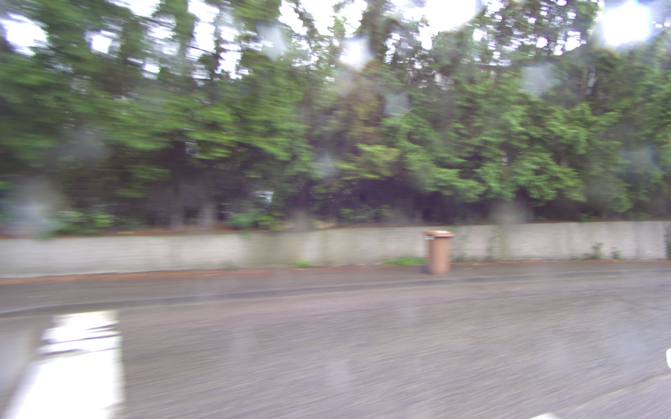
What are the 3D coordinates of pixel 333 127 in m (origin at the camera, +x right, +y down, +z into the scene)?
(-0.04, -1.96, 8.86)

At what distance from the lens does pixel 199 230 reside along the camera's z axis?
7665 mm

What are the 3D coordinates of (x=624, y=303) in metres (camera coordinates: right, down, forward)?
(5.03, 1.57, 6.14)

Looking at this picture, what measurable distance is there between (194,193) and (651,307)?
871 centimetres

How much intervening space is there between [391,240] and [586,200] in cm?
795

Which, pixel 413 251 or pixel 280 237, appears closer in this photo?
pixel 280 237

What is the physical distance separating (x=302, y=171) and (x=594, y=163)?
846 cm

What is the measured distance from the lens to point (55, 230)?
634cm

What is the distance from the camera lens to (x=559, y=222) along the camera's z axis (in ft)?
38.2

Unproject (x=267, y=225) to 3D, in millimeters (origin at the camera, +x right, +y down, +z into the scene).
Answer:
(-1557, 358, 8131)

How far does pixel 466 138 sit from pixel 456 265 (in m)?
3.14

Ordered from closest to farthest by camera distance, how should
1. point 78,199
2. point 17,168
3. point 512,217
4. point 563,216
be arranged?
point 78,199 < point 17,168 < point 512,217 < point 563,216

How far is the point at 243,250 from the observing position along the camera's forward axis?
25.2 ft

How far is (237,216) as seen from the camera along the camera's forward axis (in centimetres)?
767

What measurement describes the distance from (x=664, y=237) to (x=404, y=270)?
1157 cm

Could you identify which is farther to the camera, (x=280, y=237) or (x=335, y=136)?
(x=335, y=136)

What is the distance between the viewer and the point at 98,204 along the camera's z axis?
677 centimetres

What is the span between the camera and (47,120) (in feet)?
19.1

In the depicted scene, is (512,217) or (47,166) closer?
(47,166)

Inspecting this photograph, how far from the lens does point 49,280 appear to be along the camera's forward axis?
6.05m

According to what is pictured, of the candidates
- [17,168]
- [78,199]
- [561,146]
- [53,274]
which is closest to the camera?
[53,274]

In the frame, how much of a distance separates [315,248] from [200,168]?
10.1 ft

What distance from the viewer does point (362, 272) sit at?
866cm
